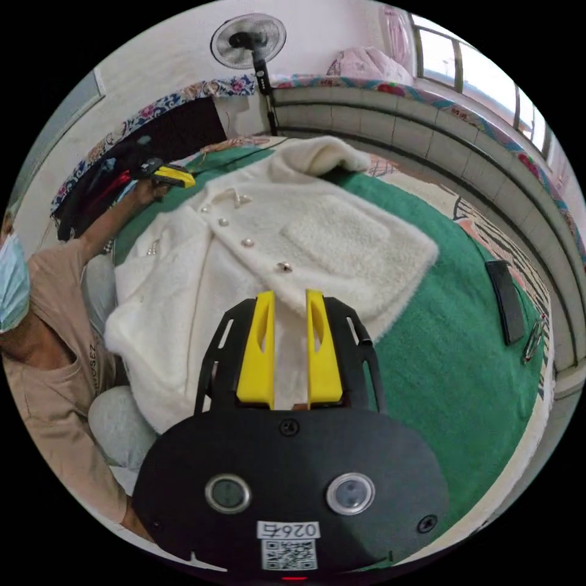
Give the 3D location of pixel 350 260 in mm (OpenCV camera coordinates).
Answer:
(102, -65, 295)

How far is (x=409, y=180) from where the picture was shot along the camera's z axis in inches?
17.49

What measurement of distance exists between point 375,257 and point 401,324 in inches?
5.09

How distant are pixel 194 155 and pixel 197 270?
120.5cm

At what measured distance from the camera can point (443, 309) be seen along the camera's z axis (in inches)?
9.78

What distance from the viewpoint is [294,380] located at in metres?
0.234

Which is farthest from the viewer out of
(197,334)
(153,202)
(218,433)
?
(153,202)

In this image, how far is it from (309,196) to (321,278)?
0.234 metres

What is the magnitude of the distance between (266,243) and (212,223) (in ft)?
0.611

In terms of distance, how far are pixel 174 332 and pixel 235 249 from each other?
213 millimetres

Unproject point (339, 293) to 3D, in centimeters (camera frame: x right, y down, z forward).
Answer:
(7.3, -0.6, 26.8)

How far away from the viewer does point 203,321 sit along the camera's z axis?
306mm

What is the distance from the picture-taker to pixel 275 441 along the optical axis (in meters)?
0.041

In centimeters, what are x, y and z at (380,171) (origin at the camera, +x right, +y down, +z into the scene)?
(31.5, -45.4, 47.6)

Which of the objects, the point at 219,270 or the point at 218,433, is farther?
the point at 219,270

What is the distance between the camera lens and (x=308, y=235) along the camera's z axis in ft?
1.095

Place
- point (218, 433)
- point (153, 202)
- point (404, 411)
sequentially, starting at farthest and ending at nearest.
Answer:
point (153, 202) → point (404, 411) → point (218, 433)

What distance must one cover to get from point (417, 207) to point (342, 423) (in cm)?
53.2

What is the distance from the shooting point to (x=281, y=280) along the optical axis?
11.43 inches

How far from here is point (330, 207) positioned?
1.158 feet

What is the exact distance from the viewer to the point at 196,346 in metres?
0.289

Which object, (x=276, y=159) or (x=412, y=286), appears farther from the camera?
(x=276, y=159)
